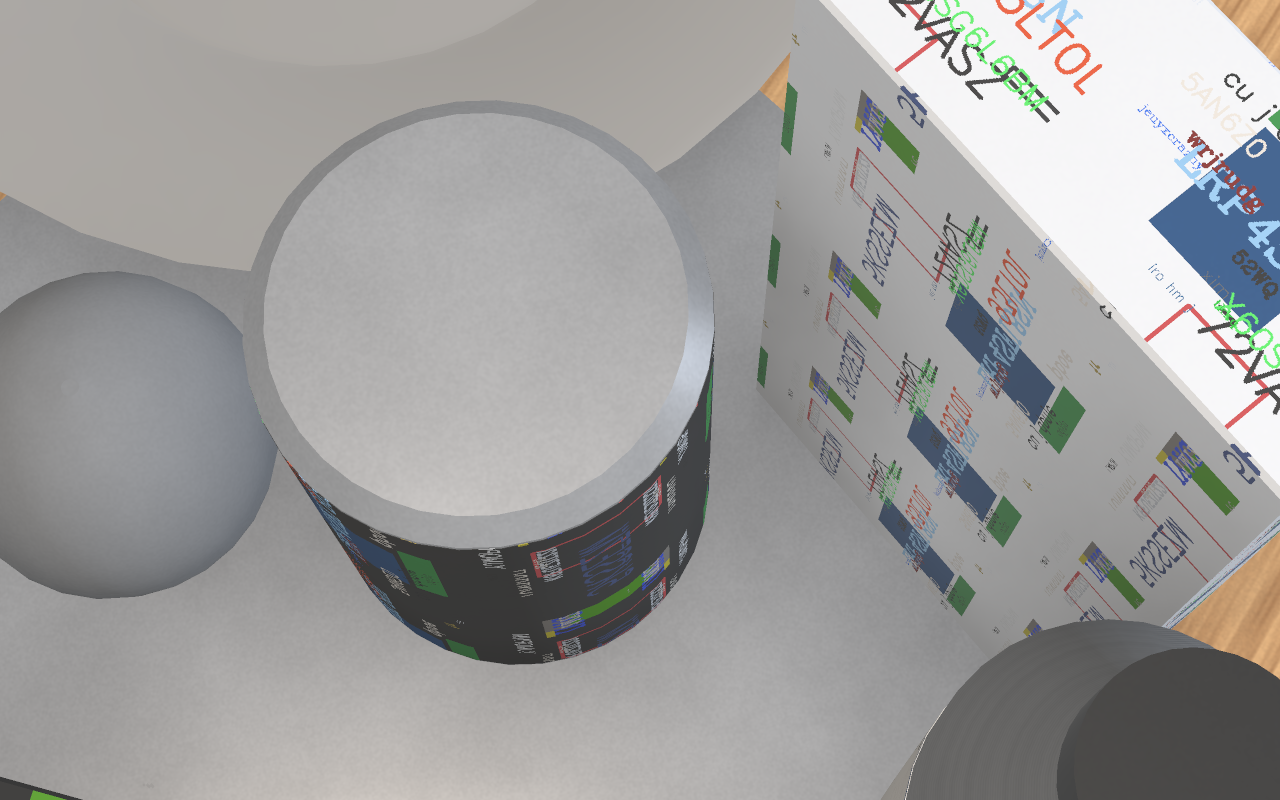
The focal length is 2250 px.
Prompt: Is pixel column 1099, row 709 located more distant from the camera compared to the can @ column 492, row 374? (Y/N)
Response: N

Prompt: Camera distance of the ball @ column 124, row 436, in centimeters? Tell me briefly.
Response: Around 39.7 cm.

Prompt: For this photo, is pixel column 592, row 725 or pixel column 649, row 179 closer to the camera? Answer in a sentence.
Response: It's pixel column 649, row 179.

